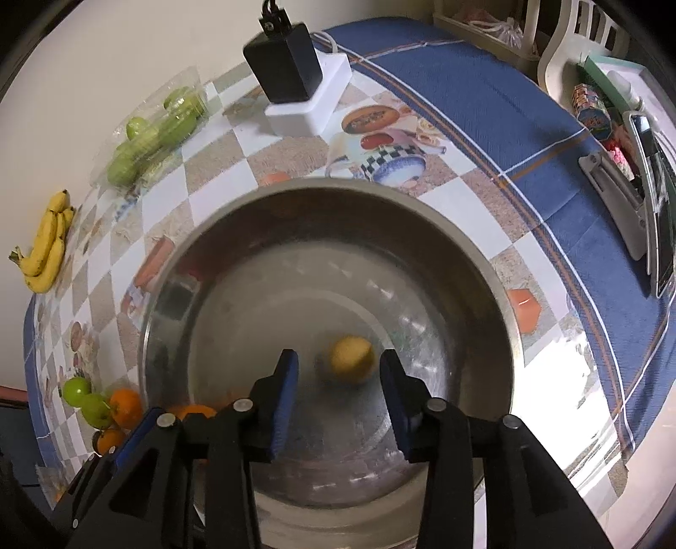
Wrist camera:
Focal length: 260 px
The distance from the camera to the white box at (x=311, y=101) is 170 mm.
Of pixel (x=203, y=294) and pixel (x=298, y=463), the one farther from the camera is pixel (x=203, y=294).
Pixel (x=175, y=271) is at a depth of 154 mm.
Depth-wise, of pixel (x=117, y=300) and pixel (x=225, y=300), the nearer is pixel (x=225, y=300).
Looking through the camera, pixel (x=460, y=101) is about 180 mm away.
Relative to the camera, pixel (x=315, y=361) sits at a depth of 151 mm.
Measured in 3D, the distance from the white box at (x=311, y=101) to pixel (x=460, y=101) is 144 mm.
